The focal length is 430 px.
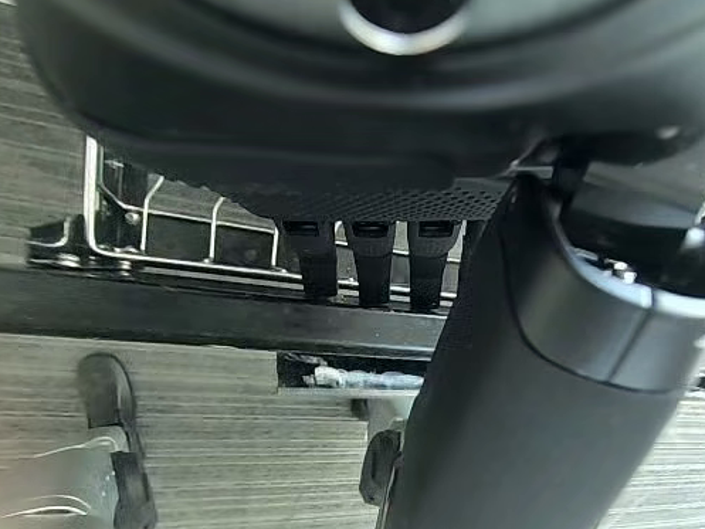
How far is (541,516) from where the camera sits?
6.0cm

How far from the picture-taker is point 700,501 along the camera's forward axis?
940 mm

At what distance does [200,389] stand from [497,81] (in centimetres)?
76.3

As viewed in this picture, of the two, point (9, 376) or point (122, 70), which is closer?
point (122, 70)

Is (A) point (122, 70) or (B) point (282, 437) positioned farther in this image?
(B) point (282, 437)

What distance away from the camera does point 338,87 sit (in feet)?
0.166

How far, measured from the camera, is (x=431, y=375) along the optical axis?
0.069 metres

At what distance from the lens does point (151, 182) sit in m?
0.277

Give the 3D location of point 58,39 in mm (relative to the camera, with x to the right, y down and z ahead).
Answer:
(-31, -24, 52)

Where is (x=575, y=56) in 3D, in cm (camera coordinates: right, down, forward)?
(2.3, -2.1, 4.3)

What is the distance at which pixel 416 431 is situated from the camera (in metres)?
0.072

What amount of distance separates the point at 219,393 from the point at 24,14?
744 millimetres

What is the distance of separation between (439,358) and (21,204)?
75.5cm

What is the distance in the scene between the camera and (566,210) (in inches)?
2.02

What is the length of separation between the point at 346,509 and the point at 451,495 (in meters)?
0.835

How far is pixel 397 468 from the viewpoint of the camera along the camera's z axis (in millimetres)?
85

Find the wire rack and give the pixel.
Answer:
(168, 216)

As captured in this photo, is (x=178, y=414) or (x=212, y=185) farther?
(x=178, y=414)
